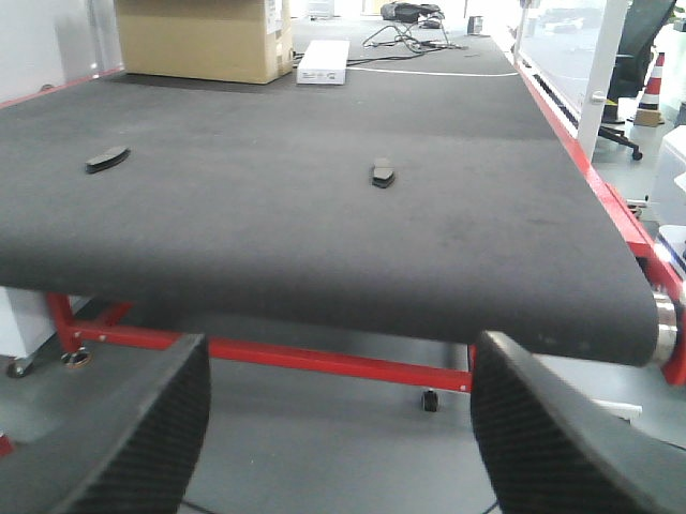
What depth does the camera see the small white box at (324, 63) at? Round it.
1.6 m

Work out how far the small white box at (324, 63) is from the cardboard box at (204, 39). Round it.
0.4 m

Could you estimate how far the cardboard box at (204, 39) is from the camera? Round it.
1.5 m

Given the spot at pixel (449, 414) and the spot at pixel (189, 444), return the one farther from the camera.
the spot at pixel (449, 414)

